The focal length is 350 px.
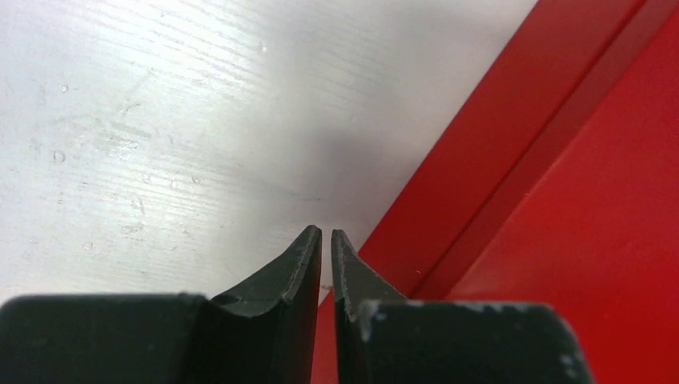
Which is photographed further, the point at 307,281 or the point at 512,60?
the point at 512,60

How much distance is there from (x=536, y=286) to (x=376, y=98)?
0.318 ft

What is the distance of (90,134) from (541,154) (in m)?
0.17

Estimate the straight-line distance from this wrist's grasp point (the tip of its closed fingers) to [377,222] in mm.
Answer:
38

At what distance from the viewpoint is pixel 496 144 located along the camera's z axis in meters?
0.13

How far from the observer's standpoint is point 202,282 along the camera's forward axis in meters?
0.18

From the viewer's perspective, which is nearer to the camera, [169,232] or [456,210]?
[456,210]

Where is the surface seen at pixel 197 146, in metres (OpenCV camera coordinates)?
(-0.062, -0.022, 0.152)

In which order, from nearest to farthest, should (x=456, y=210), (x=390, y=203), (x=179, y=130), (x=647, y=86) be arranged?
(x=647, y=86) → (x=456, y=210) → (x=179, y=130) → (x=390, y=203)

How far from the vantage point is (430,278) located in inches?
4.81

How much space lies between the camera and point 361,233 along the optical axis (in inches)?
7.02

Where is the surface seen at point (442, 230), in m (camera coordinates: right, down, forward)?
(0.039, 0.013, 0.129)

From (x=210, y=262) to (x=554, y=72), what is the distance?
166mm

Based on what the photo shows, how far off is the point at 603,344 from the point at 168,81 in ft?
0.65

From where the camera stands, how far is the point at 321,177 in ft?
0.54

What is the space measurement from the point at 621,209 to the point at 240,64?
14.6 centimetres

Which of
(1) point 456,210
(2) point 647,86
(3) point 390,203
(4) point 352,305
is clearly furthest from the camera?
(3) point 390,203

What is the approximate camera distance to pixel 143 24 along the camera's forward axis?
132 mm

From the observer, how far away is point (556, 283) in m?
0.12

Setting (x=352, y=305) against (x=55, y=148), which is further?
(x=55, y=148)

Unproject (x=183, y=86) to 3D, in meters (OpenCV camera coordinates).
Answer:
(-0.064, -0.045, 0.142)

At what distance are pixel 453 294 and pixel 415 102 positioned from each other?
8.8 cm

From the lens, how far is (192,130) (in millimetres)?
149

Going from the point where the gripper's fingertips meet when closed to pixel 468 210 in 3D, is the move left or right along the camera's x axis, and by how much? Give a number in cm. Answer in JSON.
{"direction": "right", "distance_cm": 5.1}

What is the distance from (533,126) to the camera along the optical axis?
113mm

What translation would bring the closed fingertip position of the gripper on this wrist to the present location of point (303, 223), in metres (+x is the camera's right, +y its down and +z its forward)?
(-0.012, -0.003, 0.023)

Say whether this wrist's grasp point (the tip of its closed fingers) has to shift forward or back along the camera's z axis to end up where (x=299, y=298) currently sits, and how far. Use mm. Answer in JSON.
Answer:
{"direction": "back", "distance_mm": 61}
